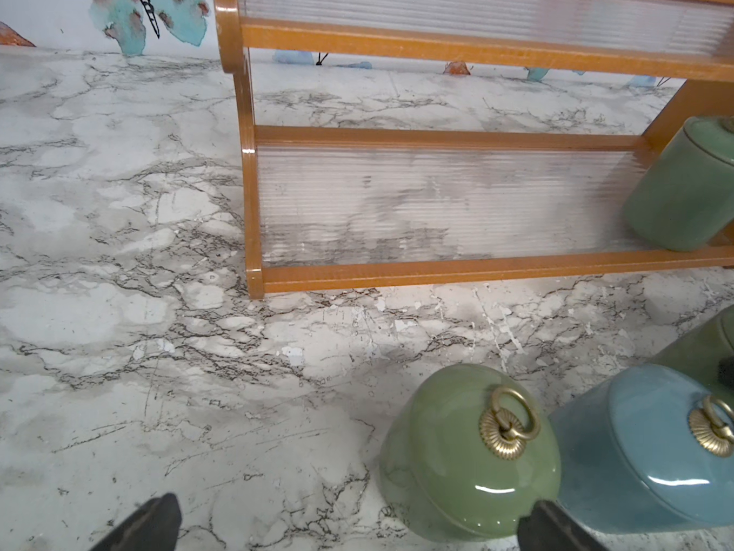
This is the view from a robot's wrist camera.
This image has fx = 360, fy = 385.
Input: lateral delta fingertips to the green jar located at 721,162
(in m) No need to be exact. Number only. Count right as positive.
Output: 0.29
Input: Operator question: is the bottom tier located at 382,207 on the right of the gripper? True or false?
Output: True
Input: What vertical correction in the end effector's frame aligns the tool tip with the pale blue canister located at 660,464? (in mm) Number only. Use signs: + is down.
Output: 52
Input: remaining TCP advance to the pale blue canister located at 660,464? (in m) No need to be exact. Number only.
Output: 0.06
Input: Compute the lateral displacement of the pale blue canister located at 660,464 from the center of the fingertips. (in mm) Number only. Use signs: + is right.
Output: 148
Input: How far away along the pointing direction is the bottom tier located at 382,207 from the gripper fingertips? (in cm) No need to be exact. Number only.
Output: 29
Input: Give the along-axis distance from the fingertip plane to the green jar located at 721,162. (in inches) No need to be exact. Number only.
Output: 9
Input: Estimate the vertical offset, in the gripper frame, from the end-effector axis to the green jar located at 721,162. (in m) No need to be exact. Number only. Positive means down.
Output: -0.05
